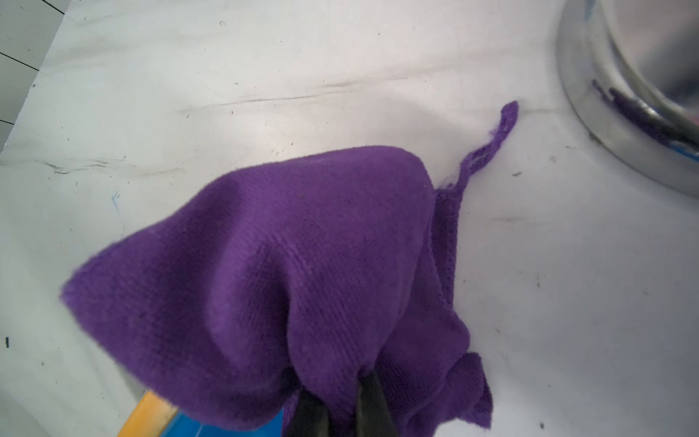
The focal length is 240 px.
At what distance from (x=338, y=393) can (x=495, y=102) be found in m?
0.15

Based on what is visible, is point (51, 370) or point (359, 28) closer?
point (359, 28)

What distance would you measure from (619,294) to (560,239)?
0.03 meters

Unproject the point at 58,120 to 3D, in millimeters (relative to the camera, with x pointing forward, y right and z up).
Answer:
(271, -314, 101)

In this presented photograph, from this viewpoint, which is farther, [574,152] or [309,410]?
[574,152]

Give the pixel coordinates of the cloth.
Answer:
(302, 264)

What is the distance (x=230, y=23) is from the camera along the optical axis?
20.5cm

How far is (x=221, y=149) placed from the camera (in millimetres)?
190

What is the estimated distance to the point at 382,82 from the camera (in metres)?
0.15

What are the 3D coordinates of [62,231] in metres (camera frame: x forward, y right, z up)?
(0.243, -0.277, -0.013)

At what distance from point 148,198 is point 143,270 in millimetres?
195

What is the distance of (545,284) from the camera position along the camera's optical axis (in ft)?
0.38

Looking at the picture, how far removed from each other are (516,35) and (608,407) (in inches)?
6.71

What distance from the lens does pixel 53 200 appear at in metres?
0.25

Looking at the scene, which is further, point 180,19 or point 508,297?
point 180,19

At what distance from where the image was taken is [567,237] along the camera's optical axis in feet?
0.38

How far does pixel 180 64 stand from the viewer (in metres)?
0.22

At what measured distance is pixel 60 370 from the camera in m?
0.21
